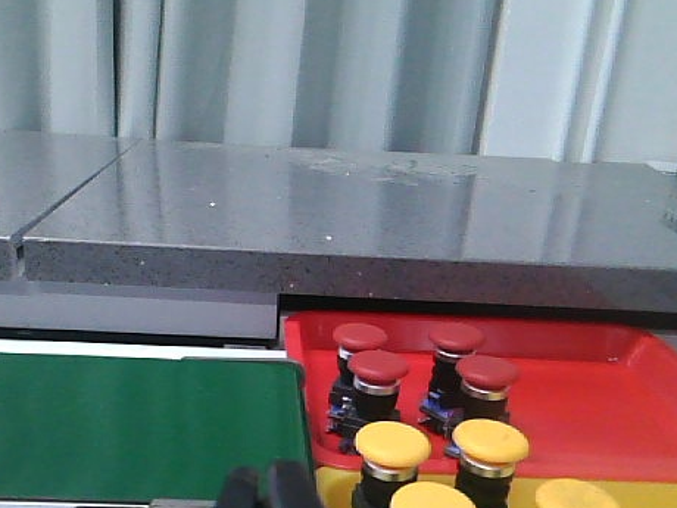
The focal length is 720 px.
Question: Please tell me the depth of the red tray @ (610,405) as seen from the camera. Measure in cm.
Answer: 57.7 cm

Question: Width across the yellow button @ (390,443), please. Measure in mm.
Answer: 38 mm

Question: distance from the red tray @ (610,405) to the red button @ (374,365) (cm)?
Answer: 24.5 cm

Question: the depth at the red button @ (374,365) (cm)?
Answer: 44.9 cm

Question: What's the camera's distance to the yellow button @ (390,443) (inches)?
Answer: 14.5 in

